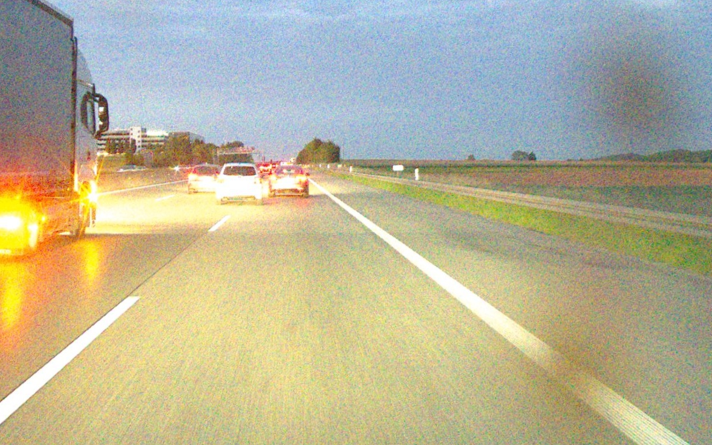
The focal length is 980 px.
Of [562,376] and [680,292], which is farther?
[680,292]

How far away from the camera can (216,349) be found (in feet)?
26.4

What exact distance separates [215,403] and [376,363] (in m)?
1.70

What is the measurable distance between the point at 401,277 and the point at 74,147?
775 centimetres

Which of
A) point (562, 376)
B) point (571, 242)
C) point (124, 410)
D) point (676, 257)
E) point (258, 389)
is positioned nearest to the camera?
point (124, 410)

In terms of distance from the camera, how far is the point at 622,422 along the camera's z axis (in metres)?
5.99

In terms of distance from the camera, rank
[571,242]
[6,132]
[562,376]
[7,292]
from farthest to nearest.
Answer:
[571,242] → [6,132] → [7,292] → [562,376]

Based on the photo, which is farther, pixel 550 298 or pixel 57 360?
pixel 550 298

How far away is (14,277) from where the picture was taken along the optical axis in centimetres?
1280

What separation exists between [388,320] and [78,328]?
2941mm

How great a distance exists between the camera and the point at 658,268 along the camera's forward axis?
14.9 meters

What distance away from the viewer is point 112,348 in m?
8.03

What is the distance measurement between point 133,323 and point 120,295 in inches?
77.8

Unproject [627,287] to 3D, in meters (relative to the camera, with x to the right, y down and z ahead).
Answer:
(3.42, 0.78, 12.57)

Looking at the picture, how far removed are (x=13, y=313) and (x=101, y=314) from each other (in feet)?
2.88

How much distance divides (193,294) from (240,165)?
23813mm

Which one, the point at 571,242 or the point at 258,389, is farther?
the point at 571,242

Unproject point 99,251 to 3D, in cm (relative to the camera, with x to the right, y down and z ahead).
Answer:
(-438, 47, 1656)

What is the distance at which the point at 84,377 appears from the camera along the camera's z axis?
691 cm

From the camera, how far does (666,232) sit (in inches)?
709

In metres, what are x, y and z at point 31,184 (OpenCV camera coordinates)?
(-5.07, -0.56, 15.05)

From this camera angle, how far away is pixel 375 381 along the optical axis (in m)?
6.92

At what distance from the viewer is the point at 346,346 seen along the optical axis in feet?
27.0
